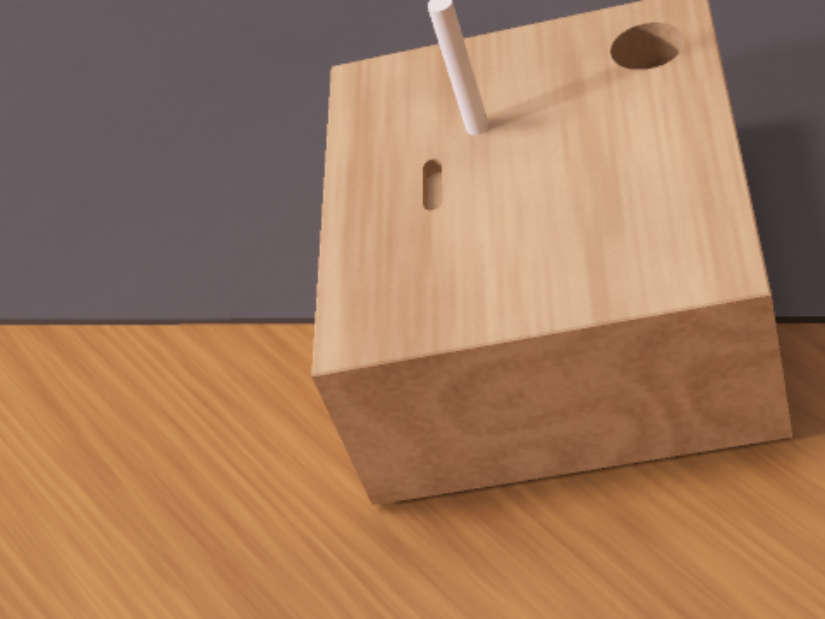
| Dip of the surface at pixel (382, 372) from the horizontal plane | 88 degrees |
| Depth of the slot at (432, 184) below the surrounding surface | 0.5 centimeters |
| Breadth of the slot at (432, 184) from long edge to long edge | 0.5 centimeters |
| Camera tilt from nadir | 46 degrees |
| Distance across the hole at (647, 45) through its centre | 2.0 centimeters |
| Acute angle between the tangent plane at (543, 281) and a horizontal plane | 0 degrees |
